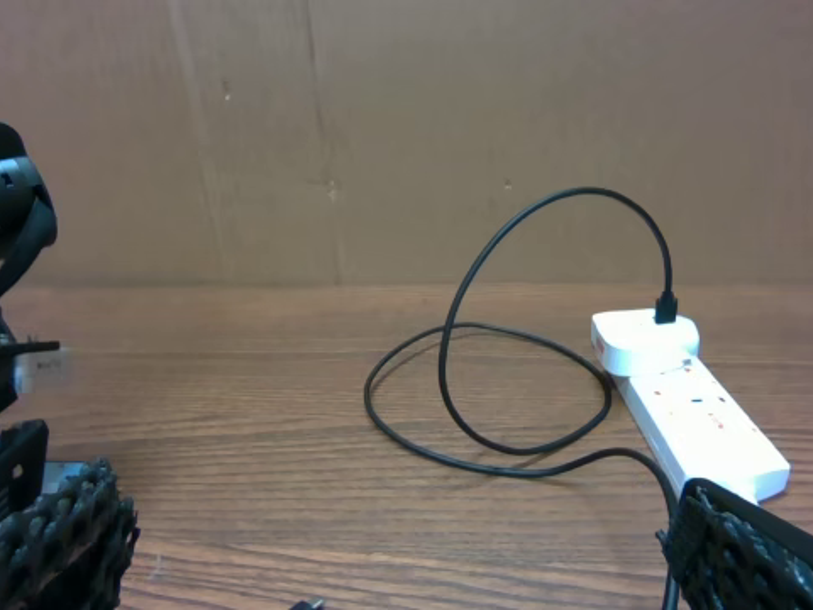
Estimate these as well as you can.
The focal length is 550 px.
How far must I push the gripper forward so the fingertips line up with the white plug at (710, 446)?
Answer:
Something like 191 mm.
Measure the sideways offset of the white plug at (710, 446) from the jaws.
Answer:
About 178 mm right, I think.
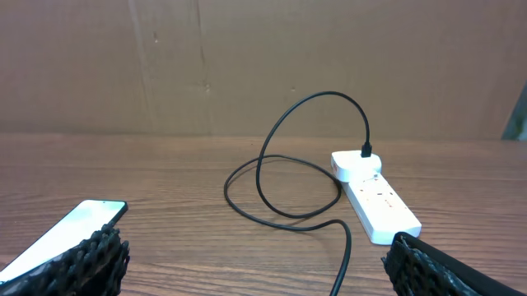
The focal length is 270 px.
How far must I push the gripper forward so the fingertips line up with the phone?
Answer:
Something like 232 mm.
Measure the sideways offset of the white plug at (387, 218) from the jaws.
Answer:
About 157 mm right, I think.
